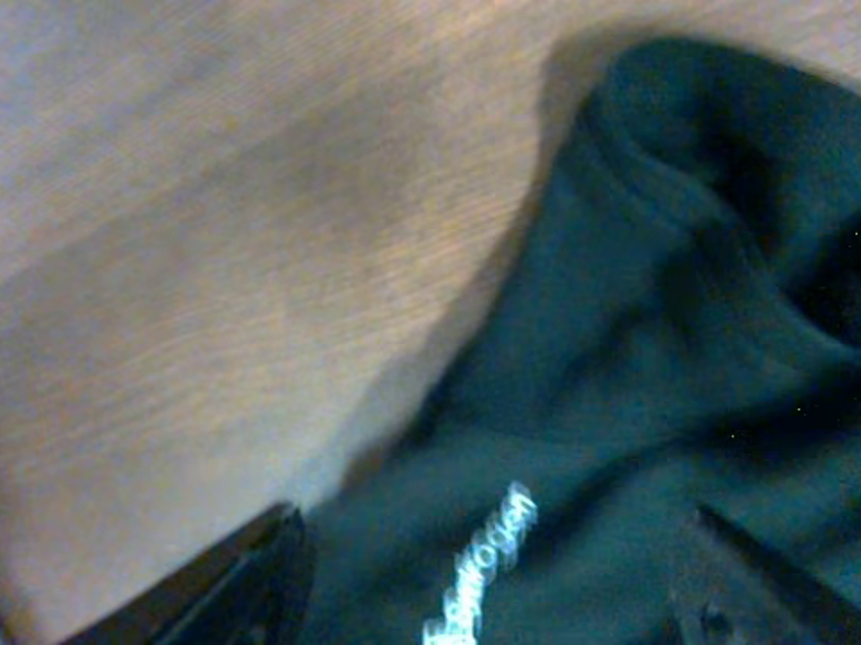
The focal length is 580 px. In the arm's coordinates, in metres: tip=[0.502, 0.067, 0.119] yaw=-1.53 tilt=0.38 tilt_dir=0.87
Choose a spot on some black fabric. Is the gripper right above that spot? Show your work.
Black fabric: at (671, 378)
Spot straight below the gripper: (582, 370)
Error right in the image ≈ 0.029 m
Error up in the image ≈ 0.000 m
Image right, in the arm's axes = (cos(yaw), sin(yaw)) = (cos(-1.53), sin(-1.53)) = (0.041, -0.999)
Image up, in the arm's axes = (-sin(yaw), cos(yaw)) = (0.999, 0.041)
Move = error right × image right + error up × image up = 0.029 × (0.041, -0.999) + 0.000 × (0.999, 0.041) = (0.001, -0.029) m
Goal = tip + move = (0.502, 0.067) + (0.001, -0.029) = (0.503, 0.038) m
Distance to move = √(0.001² + (-0.029)²) = 0.029 m
Lined up (within 0.02 m)? 0.029 ≥ 0.02, so no
